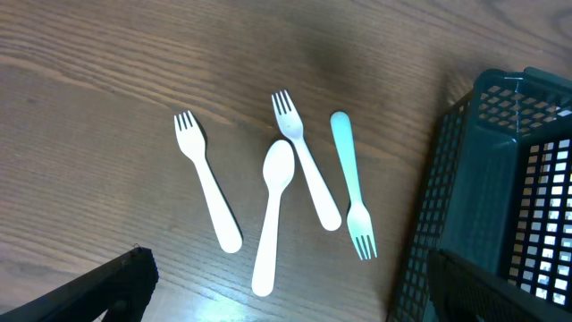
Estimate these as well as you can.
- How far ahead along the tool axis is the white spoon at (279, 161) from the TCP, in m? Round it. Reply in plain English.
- It's 0.21 m.
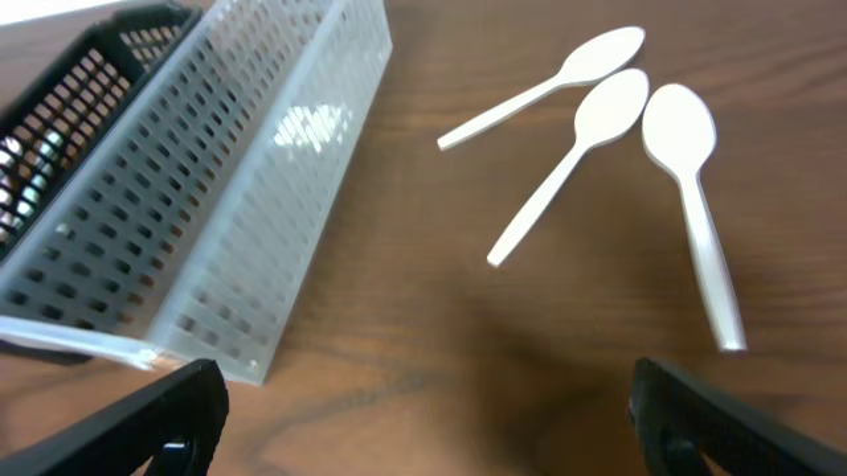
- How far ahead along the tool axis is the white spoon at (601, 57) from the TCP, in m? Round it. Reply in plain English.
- It's 0.28 m.
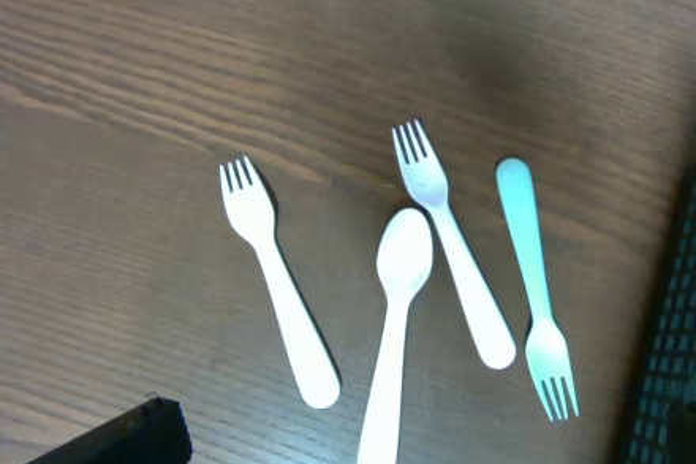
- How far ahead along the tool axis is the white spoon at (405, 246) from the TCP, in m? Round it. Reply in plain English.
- It's 0.21 m.
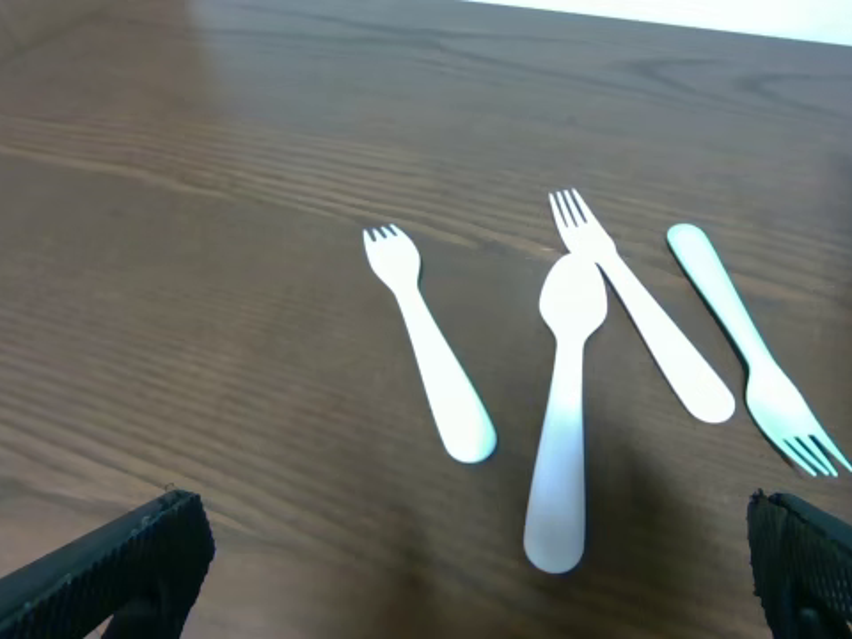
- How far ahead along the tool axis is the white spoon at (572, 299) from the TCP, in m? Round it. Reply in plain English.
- It's 0.19 m.
